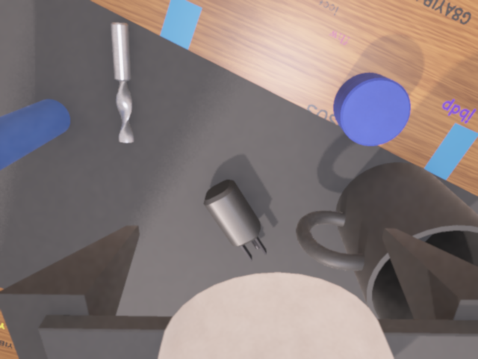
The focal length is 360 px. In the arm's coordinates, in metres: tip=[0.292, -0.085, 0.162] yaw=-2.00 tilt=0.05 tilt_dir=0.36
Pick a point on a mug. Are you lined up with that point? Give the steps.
Mug: pixel (390, 207)
Going straight down, the gripper lands at: (259, 148)
Gap right in the image: about 0.079 m
Gap up in the image: about -0.016 m
Image right, in the arm's axes = (cos(yaw), sin(yaw)) = (cos(-2.00), sin(-2.00)) = (-0.416, -0.909)
Image up, in the arm's axes = (-sin(yaw), cos(yaw)) = (0.909, -0.416)
Move = gap right * image right + gap up * image up = 0.079 * (-0.416, -0.909) + (-0.016) * (0.909, -0.416) = (-0.047, -0.065) m
Target = tip + move = (0.292, -0.085) + (-0.047, -0.065) = (0.245, -0.150) m
Distance to move = sqrt((-0.047)^2 + (-0.065)^2) = 0.080 m
Lined up (within 0.02 m)? 0.080 >= 0.02, so no
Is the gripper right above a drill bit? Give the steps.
Drill bit: pixel (122, 76)
Going straight down, the gripper lands at: (259, 148)
Gap right in the image: about -0.092 m
Gap up in the image: about 0.051 m
Image right, in the arm's axes = (cos(yaw), sin(yaw)) = (cos(-2.00), sin(-2.00)) = (-0.416, -0.909)
Image up, in the arm's axes = (-sin(yaw), cos(yaw)) = (0.909, -0.416)
Move = gap right * image right + gap up * image up = -0.092 * (-0.416, -0.909) + 0.051 * (0.909, -0.416) = (0.085, 0.062) m
Target = tip + move = (0.292, -0.085) + (0.085, 0.062) = (0.377, -0.023) m
Distance to move = sqrt(0.085^2 + 0.062^2) = 0.105 m
Lined up (within 0.02 m)? 0.105 >= 0.02, so no
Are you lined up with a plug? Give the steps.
Plug: pixel (234, 215)
Going straight down, the gripper lands at: (259, 148)
Gap right in the image: about -0.017 m
Gap up in the image: about -0.042 m
Image right, in the arm's axes = (cos(yaw), sin(yaw)) = (cos(-2.00), sin(-2.00)) = (-0.416, -0.909)
Image up, in the arm's axes = (-sin(yaw), cos(yaw)) = (0.909, -0.416)
Move = gap right * image right + gap up * image up = -0.017 * (-0.416, -0.909) + (-0.042) * (0.909, -0.416) = (-0.031, 0.033) m
Target = tip + move = (0.292, -0.085) + (-0.031, 0.033) = (0.261, -0.052) m
Distance to move = sqrt((-0.031)^2 + 0.033^2) = 0.045 m
Lined up (within 0.02 m)? 0.045 >= 0.02, so no
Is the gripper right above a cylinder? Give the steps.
Cylinder: pixel (371, 108)
Going straight down, the gripper lands at: (259, 148)
Gap right in the image: about 0.068 m
Gap up in the image: about 0.037 m
Image right, in the arm's axes = (cos(yaw), sin(yaw)) = (cos(-2.00), sin(-2.00)) = (-0.416, -0.909)
Image up, in the arm's axes = (-sin(yaw), cos(yaw)) = (0.909, -0.416)
Move = gap right * image right + gap up * image up = 0.068 * (-0.416, -0.909) + 0.037 * (0.909, -0.416) = (0.005, -0.077) m
Target = tip + move = (0.292, -0.085) + (0.005, -0.077) = (0.297, -0.162) m
Distance to move = sqrt(0.005^2 + (-0.077)^2) = 0.077 m
Lined up (within 0.02 m)? 0.077 >= 0.02, so no
